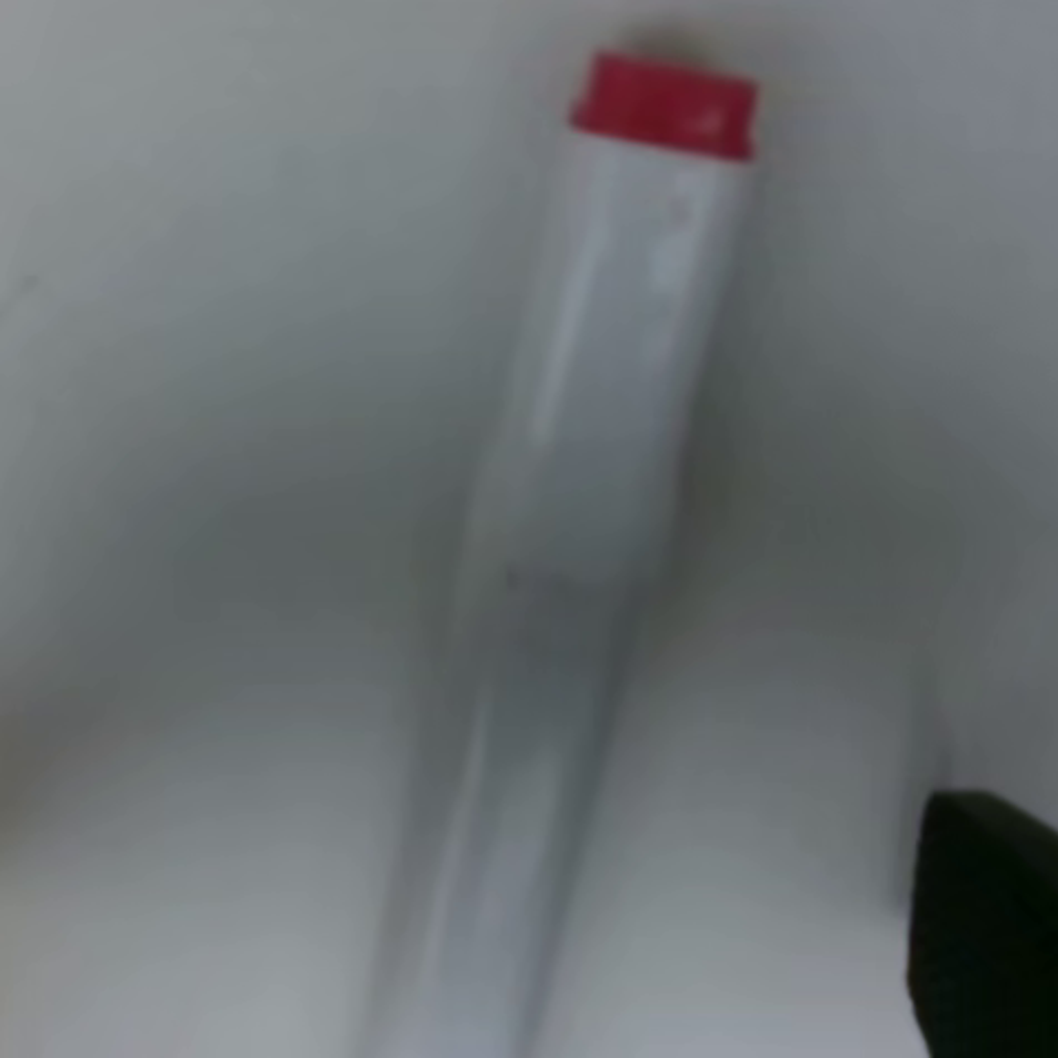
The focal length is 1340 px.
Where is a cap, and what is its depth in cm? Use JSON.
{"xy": [692, 112], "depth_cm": 10.8}
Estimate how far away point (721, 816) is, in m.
0.139
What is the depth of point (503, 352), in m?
0.123
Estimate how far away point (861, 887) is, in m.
0.141
